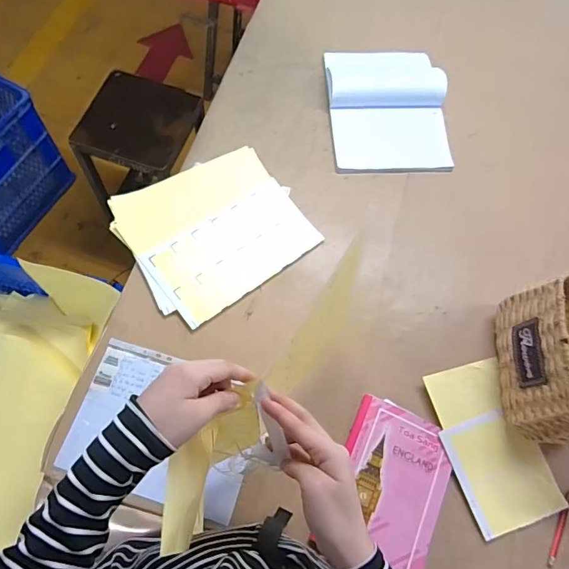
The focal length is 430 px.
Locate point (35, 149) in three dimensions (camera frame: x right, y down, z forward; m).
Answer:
(-0.814, -0.437, 1.398)

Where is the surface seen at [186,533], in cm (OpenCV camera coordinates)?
(-9.1, 22.9, 37.7)

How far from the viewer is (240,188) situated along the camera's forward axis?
871 mm

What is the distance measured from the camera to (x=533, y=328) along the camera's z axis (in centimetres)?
68.5

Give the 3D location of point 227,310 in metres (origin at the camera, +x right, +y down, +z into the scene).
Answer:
(-0.105, 0.049, 0.778)

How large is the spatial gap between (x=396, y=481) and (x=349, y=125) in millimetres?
711

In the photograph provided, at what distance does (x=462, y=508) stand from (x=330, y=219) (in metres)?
0.556

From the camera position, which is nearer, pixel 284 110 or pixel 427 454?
pixel 427 454

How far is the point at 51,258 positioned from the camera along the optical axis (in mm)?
1501

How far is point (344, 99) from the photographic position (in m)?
0.962

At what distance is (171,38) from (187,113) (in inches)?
36.46

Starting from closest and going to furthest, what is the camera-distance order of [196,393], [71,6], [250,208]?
[196,393] → [250,208] → [71,6]

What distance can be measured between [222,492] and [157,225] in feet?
1.612

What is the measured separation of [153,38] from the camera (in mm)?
1892

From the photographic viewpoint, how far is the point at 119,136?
3.847 feet

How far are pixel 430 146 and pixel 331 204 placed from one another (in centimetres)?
26.5

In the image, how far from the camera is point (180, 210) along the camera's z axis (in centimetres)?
84.0

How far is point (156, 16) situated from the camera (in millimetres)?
1972

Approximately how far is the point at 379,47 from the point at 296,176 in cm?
39.5

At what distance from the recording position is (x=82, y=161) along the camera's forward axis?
1225 millimetres

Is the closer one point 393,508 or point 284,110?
point 393,508

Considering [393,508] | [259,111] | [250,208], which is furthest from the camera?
[259,111]

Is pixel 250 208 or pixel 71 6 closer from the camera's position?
pixel 250 208
